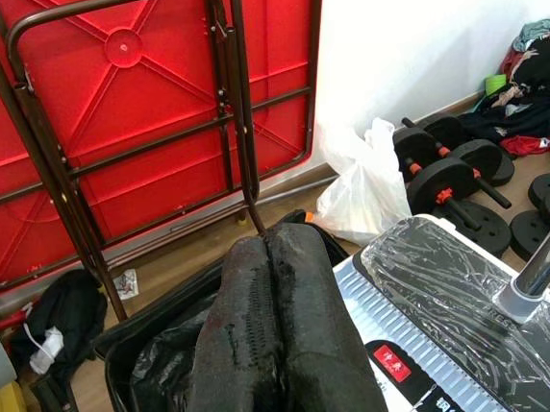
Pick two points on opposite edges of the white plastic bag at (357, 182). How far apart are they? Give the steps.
Actual size ≈ 19.6 cm
Opposite edges: (326, 189), (401, 174)
Size in the image = √((401 - 326)² + (189 - 174)²) = 76 px
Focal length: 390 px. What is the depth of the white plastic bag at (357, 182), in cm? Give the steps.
Depth = focal length · actual size / size in the image = 390 · 19.6 / 76 = 100.6 cm
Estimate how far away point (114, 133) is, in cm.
75.2
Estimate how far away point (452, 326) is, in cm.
34.1
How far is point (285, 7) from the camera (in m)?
0.811
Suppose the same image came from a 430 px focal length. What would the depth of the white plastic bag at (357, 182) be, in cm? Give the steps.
Depth = focal length · actual size / size in the image = 430 · 19.6 / 76 = 110.9 cm
